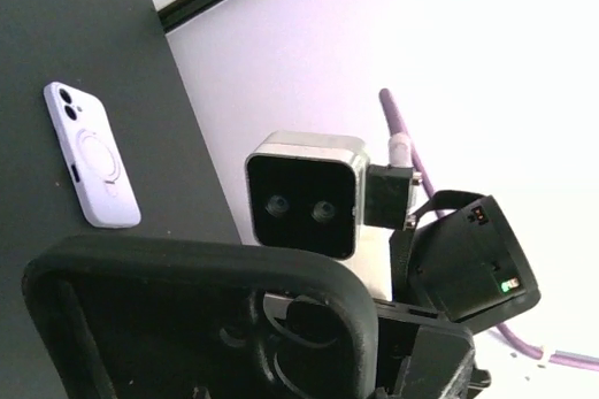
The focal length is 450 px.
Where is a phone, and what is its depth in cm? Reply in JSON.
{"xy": [77, 114], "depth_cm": 44.8}
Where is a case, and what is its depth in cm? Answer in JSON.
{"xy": [144, 321], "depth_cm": 9.2}
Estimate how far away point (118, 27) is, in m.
0.616
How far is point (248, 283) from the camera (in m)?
0.081
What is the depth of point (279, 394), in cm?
9.5
